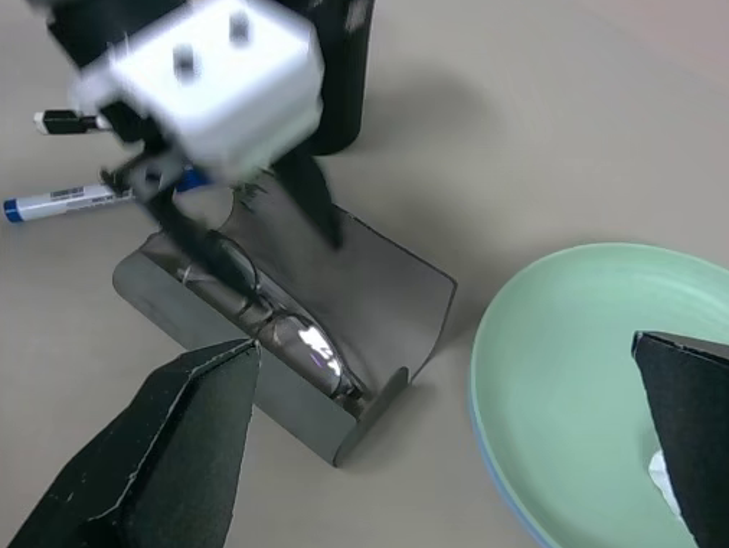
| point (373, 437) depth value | 251 mm |
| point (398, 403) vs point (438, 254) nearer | point (398, 403) |
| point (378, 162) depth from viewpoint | 362 mm |
